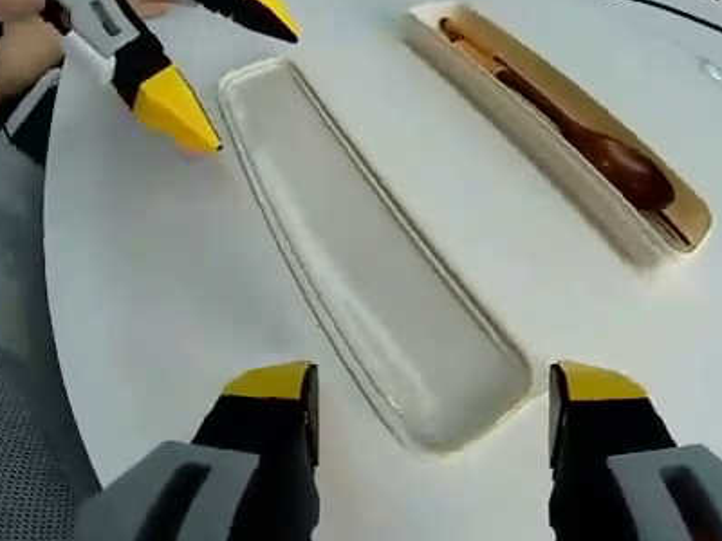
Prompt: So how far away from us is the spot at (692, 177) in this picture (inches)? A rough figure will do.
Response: around 7 inches

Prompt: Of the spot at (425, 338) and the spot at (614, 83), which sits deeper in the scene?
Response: the spot at (614, 83)

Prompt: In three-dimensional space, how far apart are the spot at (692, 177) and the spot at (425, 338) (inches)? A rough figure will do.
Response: around 8 inches

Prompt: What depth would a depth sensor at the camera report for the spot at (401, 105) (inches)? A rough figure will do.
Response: around 8 inches

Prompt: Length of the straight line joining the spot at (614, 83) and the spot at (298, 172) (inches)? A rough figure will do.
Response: around 10 inches

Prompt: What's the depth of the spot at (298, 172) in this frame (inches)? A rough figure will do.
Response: around 7 inches

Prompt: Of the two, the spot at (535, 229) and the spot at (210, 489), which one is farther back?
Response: the spot at (535, 229)

